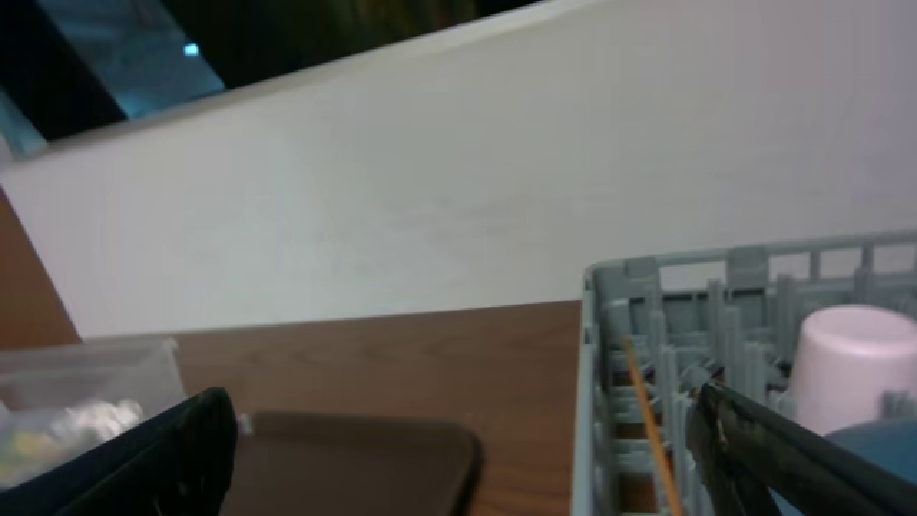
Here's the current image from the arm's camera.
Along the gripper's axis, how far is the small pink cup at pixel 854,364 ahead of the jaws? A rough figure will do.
Something like 6 inches.
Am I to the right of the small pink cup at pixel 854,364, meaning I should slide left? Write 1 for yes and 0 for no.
0
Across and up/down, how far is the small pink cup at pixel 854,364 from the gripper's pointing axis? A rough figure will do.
It's 9 inches to the right and 4 inches down.
